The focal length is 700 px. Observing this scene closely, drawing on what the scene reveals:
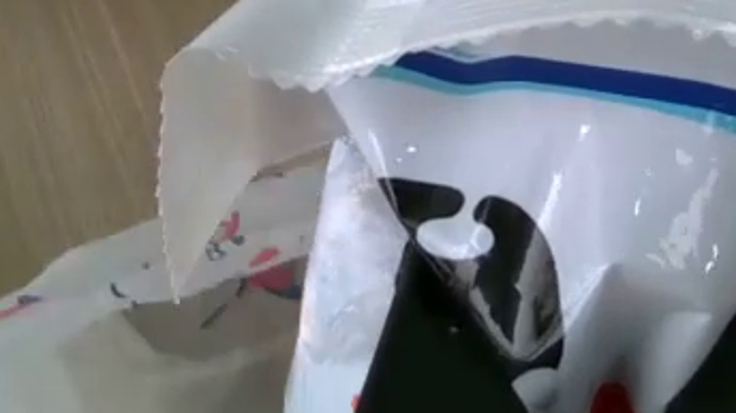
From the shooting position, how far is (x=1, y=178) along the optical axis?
0.41 meters

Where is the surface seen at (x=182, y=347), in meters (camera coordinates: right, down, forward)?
(-0.088, 0.068, 0.372)

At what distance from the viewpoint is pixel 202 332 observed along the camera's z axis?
375 mm

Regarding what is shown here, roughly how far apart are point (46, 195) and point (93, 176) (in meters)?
0.02

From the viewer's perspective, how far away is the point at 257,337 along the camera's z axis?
376 millimetres

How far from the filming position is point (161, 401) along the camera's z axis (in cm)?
35.4

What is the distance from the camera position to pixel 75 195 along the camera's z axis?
0.41 m

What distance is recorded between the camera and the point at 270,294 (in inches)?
15.11

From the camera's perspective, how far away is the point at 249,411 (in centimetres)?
36.3

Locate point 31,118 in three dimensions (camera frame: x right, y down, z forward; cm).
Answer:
(-18.4, -5.0, 42.2)

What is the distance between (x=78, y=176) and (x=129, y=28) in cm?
9.7

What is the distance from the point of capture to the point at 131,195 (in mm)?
409

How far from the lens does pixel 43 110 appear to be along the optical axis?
42.5 cm

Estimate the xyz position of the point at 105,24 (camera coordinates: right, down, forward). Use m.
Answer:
(-0.155, -0.111, 0.446)
